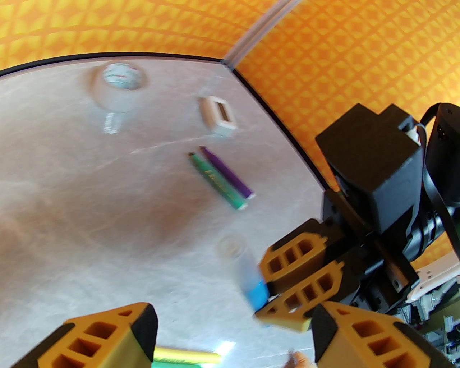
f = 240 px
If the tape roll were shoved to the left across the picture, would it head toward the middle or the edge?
The edge.
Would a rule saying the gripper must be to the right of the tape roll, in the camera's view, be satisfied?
Yes.
